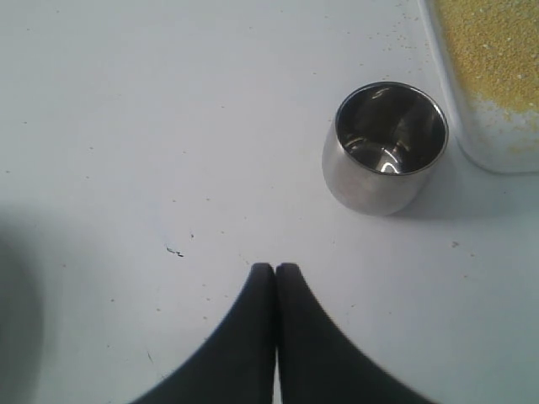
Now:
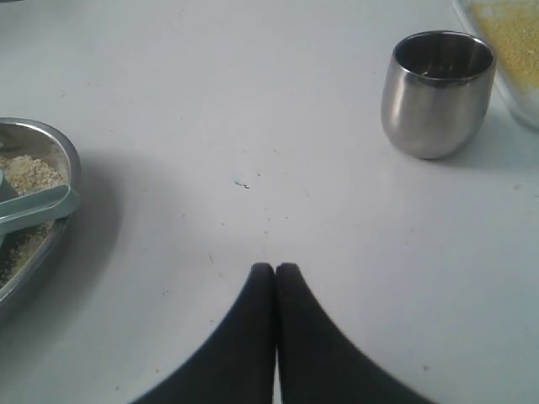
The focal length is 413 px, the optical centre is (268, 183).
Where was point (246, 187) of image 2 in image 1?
[179, 255]
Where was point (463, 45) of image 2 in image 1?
[414, 99]
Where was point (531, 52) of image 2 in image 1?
[486, 46]
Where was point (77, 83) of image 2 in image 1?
out of view
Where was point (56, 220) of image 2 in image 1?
out of view
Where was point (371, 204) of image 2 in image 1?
[313, 274]
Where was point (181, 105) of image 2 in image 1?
[92, 126]
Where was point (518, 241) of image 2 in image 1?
[450, 316]
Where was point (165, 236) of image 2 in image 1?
[95, 330]
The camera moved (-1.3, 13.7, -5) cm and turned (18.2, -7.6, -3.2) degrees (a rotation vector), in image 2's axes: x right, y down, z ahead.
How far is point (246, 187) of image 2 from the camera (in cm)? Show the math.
Match in image 1: (179, 255)
Lens distortion: small
Without the rotation = (179, 255) rotated by (-18.2, 7.6, 3.2) degrees = (221, 396)
Parallax in y = 396 - 187 = 209 px
Pixels from centre = 396 - 183 = 213 px
Depth = (focal length * move down - pixels from centre * move ahead) / parallax = (413 * 13.7 - 213 * (-5)) / 209 = (5658.1 - (-1065)) / 209 = 6723.1 / 209 = 32.2 cm
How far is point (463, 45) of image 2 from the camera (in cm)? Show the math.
Match in image 1: (414, 99)
Lens distortion: small
Without the rotation = (414, 99) rotated by (-18.2, 7.6, 3.2) degrees = (478, 241)
Parallax in y = 241 - 45 = 196 px
Pixels from centre = 241 - 183 = 58 px
Depth = (focal length * move down - pixels from centre * move ahead) / parallax = (413 * 13.7 - 58 * (-5)) / 196 = (5658.1 - (-290)) / 196 = 5948.1 / 196 = 30.3 cm
